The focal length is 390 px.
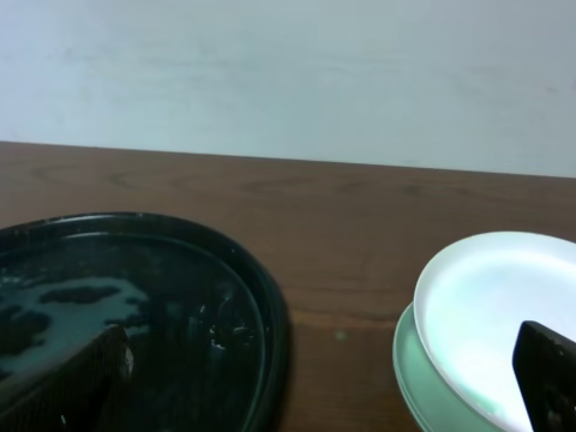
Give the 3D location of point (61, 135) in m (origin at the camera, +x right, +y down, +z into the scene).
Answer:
(-0.366, -0.132, 0.653)

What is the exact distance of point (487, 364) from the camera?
0.856 ft

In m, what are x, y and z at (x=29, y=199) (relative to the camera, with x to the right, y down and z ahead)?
(-0.318, -0.020, 0.499)

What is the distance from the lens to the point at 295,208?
0.480 metres

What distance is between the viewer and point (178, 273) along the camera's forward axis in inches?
14.47

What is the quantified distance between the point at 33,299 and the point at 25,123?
434mm

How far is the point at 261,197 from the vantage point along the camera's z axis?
1.655ft

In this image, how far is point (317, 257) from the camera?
15.52 inches

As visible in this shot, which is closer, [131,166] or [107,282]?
[107,282]

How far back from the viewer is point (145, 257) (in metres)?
0.390

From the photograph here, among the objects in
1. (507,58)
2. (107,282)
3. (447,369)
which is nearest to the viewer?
(447,369)

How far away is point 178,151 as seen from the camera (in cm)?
63.5

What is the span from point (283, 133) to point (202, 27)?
0.597 feet

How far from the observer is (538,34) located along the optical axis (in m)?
0.473

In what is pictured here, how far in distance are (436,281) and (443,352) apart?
58 mm

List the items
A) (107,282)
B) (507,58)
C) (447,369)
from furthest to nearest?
1. (507,58)
2. (107,282)
3. (447,369)

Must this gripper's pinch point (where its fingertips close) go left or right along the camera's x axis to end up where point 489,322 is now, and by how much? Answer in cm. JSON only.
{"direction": "right", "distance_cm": 14.9}

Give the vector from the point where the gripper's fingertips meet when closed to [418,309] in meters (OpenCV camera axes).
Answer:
(0.089, 0.034, 0.184)

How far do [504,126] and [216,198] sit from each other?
41.4 centimetres

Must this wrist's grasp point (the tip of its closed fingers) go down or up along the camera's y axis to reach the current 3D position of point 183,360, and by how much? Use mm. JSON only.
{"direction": "down", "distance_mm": 70}

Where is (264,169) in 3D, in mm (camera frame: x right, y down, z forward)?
(-33, -68, 574)

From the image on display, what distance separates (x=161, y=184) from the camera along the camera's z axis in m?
0.535

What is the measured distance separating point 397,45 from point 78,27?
0.446 meters

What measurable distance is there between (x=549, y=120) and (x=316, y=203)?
354mm

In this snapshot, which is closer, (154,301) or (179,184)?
(154,301)

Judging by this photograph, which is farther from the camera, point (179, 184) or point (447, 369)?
point (179, 184)

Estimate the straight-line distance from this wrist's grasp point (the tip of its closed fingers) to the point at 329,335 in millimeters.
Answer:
222
